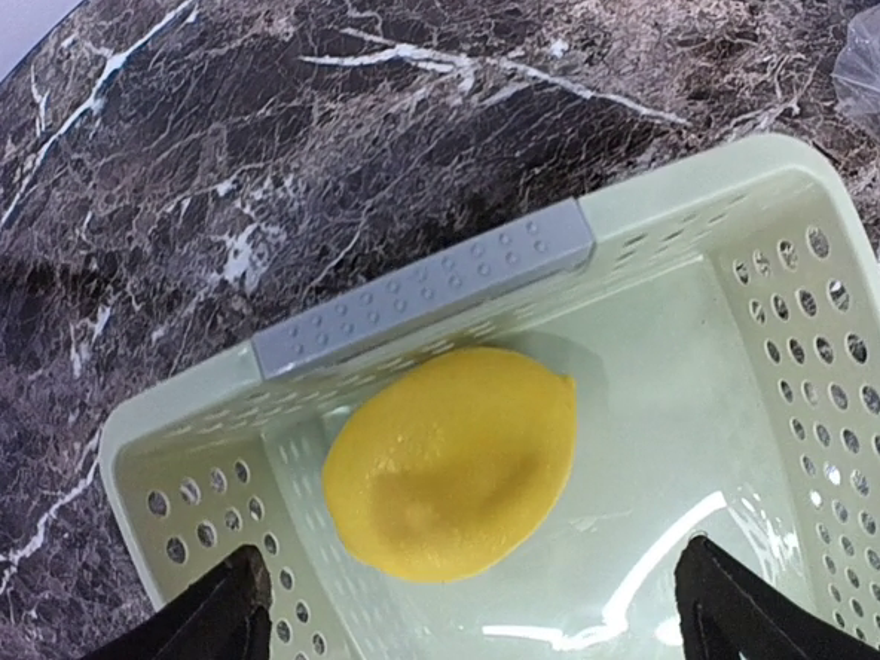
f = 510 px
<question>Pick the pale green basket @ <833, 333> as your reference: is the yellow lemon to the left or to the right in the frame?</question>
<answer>left</answer>
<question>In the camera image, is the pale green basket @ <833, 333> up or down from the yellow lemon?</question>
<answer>up</answer>
